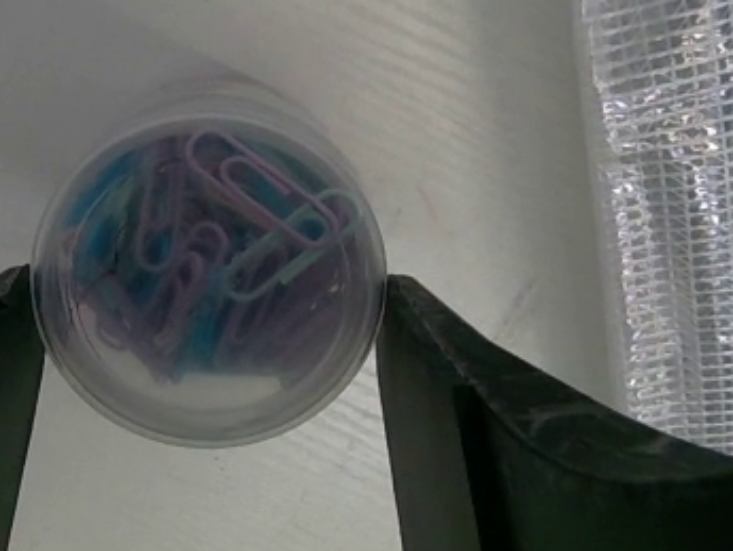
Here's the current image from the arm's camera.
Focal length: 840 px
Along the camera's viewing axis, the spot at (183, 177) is 14 cm out.
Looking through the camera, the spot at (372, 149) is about 18 cm away.
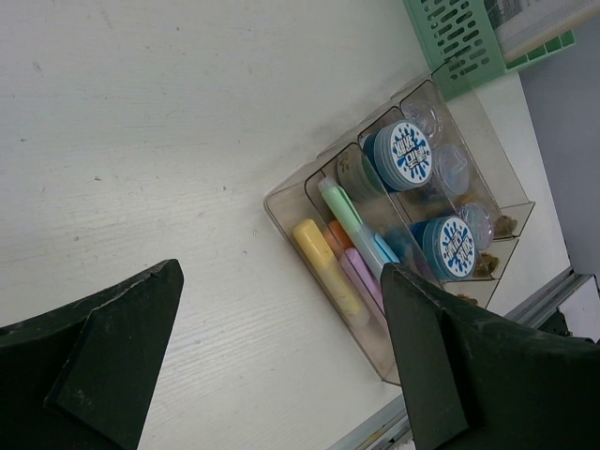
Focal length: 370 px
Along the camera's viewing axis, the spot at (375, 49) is 45 cm out.
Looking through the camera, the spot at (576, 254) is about 74 cm away.
